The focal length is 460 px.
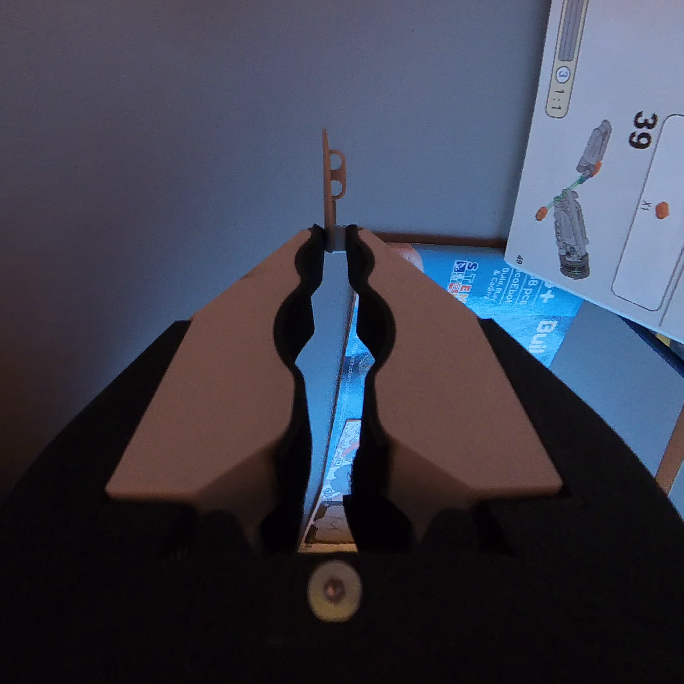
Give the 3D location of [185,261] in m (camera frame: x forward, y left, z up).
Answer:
(0.201, 0.070, 0.038)

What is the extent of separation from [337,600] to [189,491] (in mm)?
25

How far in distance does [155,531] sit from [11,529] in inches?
0.74

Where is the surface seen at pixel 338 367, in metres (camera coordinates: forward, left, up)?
(0.254, 0.002, -0.010)

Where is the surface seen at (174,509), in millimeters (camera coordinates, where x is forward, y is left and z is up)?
(67, 23, -22)

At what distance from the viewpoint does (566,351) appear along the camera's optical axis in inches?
10.76

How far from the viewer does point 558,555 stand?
0.062 m

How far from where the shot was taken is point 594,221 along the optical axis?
0.584 ft

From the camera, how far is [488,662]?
51mm

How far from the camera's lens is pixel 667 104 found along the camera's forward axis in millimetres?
140

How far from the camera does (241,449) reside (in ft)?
0.239

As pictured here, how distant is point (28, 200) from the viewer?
0.174m

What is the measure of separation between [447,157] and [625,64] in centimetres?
7.0

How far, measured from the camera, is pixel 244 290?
104mm

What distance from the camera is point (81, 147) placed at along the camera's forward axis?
165 millimetres
